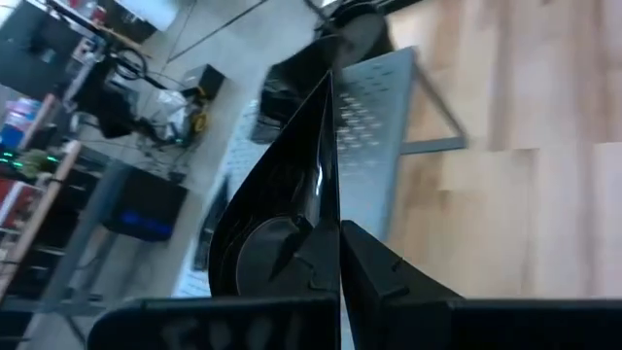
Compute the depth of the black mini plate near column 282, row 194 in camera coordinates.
Roughly 0.13m.
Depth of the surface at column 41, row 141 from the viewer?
Somewhere near 2.71m.
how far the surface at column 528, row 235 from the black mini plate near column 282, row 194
Looks like 0.27m.
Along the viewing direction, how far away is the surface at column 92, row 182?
I'd estimate 2.38m.
